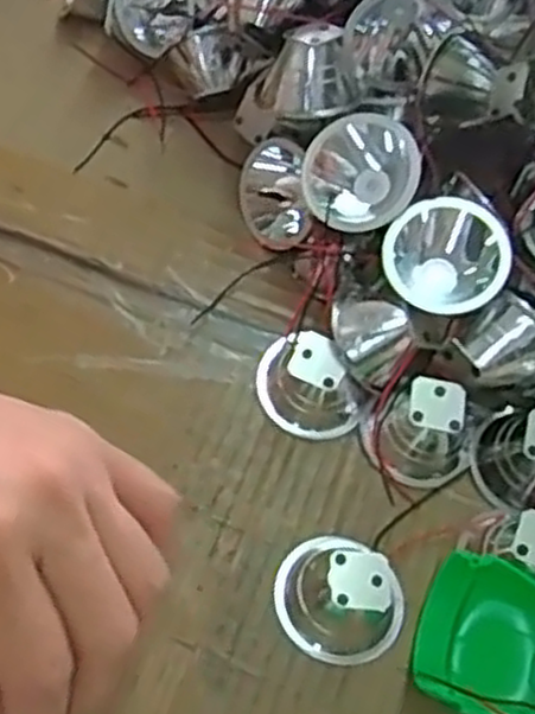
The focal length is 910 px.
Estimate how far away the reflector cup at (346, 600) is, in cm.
30.4
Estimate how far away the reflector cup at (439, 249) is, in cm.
33.2
